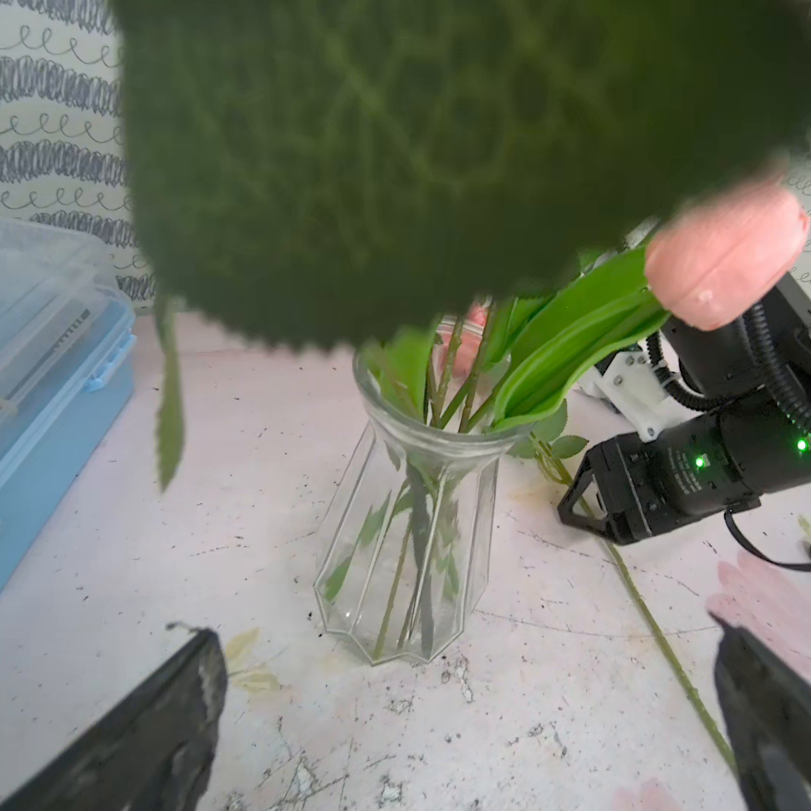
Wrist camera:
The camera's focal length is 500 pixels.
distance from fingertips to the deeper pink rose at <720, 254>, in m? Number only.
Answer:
0.105
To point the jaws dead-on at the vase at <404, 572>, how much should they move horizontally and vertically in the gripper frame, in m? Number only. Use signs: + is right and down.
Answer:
-0.036, 0.121
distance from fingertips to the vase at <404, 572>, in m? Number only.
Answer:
0.183
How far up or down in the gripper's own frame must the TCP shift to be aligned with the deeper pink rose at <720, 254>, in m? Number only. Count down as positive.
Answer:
-0.057
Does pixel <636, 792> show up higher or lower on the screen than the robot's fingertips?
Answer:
lower
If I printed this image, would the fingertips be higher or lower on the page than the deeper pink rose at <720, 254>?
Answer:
lower
